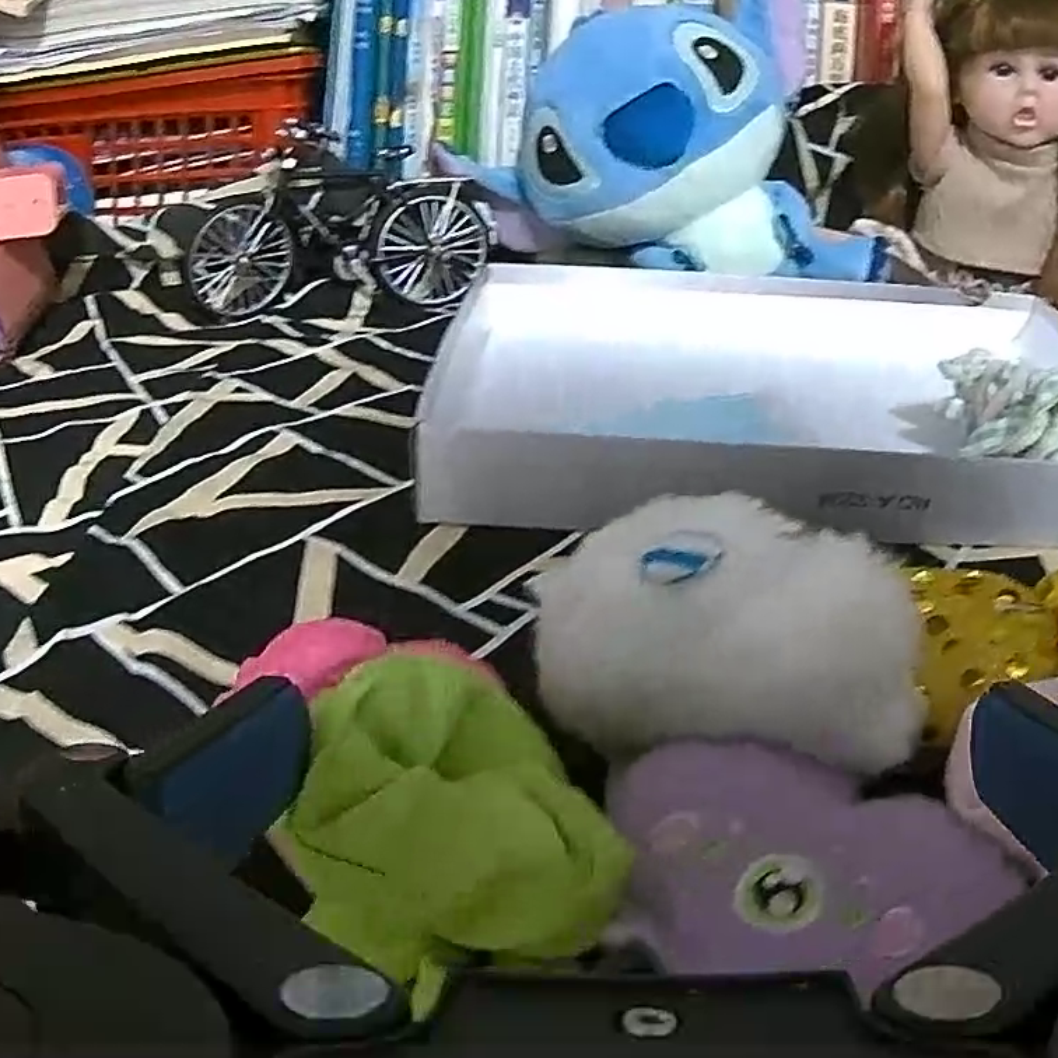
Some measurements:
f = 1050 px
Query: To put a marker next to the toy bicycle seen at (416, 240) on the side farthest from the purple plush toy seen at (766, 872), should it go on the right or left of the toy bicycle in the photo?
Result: Left.
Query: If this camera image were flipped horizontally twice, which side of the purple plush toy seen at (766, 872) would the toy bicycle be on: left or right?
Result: Left.
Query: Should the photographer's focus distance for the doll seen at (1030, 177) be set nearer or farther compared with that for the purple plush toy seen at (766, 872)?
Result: Farther.
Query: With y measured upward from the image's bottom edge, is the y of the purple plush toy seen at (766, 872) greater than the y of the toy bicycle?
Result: No.
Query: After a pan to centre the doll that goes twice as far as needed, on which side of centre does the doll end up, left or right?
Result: Left.
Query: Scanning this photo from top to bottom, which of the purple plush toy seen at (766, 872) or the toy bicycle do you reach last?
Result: The purple plush toy.
